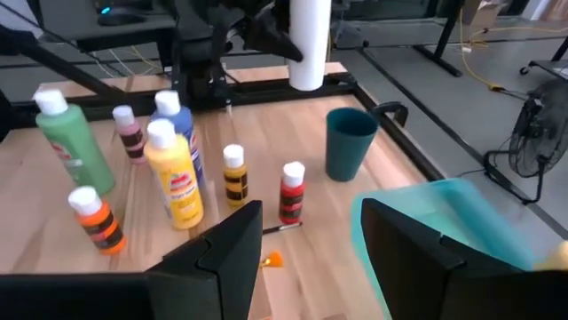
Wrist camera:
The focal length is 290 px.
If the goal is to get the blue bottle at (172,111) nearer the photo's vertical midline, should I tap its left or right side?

left

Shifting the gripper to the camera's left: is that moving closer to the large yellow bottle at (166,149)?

yes

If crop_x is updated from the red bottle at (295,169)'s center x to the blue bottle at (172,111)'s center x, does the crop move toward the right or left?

left

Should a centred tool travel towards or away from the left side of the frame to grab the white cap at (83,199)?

towards

